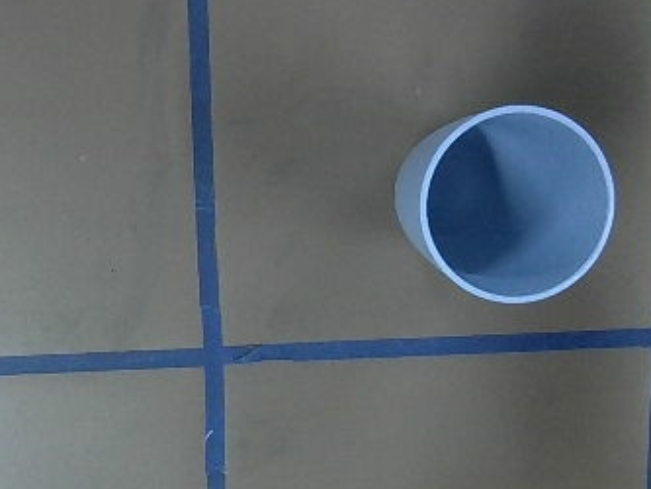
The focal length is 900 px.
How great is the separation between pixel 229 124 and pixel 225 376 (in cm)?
13.0

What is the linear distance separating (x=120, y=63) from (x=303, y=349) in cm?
17.2

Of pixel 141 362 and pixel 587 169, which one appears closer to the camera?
pixel 587 169

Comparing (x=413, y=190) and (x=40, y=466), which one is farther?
(x=40, y=466)

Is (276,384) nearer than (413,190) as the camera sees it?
No

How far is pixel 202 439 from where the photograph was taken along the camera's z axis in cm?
46.9

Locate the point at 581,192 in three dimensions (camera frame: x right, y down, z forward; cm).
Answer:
(10.7, -2.2, 39.2)

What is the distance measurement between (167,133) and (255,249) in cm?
7.3

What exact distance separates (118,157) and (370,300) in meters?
0.148

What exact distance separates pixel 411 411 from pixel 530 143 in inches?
6.15

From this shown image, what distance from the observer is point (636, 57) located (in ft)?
1.557

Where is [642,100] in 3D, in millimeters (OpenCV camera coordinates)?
(160, -73, 478)

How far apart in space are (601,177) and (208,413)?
0.742ft

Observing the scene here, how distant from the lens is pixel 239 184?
1.495ft

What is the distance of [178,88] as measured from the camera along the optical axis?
44.6cm

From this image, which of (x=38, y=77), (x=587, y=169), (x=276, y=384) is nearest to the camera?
(x=587, y=169)

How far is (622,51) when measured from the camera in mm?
473

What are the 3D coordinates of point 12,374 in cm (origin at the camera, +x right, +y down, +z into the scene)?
(-16.1, 6.7, 45.2)

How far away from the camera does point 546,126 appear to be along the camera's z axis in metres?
0.379

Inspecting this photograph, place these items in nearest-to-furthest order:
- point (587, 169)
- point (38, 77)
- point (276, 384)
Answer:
1. point (587, 169)
2. point (38, 77)
3. point (276, 384)

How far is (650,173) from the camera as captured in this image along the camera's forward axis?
48.3cm

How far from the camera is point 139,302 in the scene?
456 mm

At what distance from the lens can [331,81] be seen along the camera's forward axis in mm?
456
